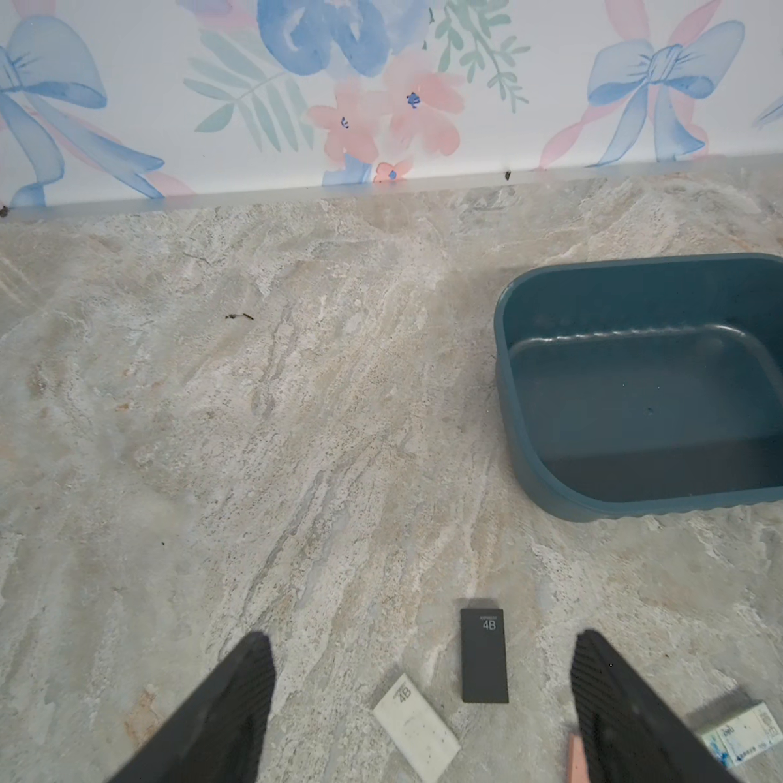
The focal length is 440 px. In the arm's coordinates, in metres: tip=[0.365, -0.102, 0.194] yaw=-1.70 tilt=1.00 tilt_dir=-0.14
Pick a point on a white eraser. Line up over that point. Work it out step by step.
White eraser: at (417, 727)
Where the gripper would land: (418, 665)
Gap right in the picture: about -0.001 m
Gap up in the picture: about -0.026 m
Picture right, in the arm's axes = (cos(yaw), sin(yaw)) = (cos(-1.70), sin(-1.70)) = (-0.129, -0.992)
Picture up, in the arm's axes = (-sin(yaw), cos(yaw)) = (0.992, -0.129)
Move = gap right * picture right + gap up * picture up = -0.001 * (-0.129, -0.992) + (-0.026) * (0.992, -0.129) = (-0.026, 0.004) m
New position = tip + move = (0.365, -0.102) + (-0.026, 0.004) = (0.339, -0.098) m
Distance to move = sqrt((-0.026)^2 + 0.004^2) = 0.026 m
Lined up before moving (within 0.02 m)? 0.026 >= 0.02, so no
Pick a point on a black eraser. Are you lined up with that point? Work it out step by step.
Black eraser: at (484, 654)
Where the gripper would land: (418, 665)
Gap right in the picture: about 0.037 m
Gap up in the picture: about 0.005 m
Picture right, in the arm's axes = (cos(yaw), sin(yaw)) = (cos(-1.70), sin(-1.70)) = (-0.129, -0.992)
Picture up, in the arm's axes = (-sin(yaw), cos(yaw)) = (0.992, -0.129)
Move = gap right * picture right + gap up * picture up = 0.037 * (-0.129, -0.992) + 0.005 * (0.992, -0.129) = (0.000, -0.037) m
New position = tip + move = (0.365, -0.102) + (0.000, -0.037) = (0.365, -0.139) m
Distance to move = sqrt(0.000^2 + (-0.037)^2) = 0.037 m
Lined up (within 0.02 m)? 0.037 >= 0.02, so no
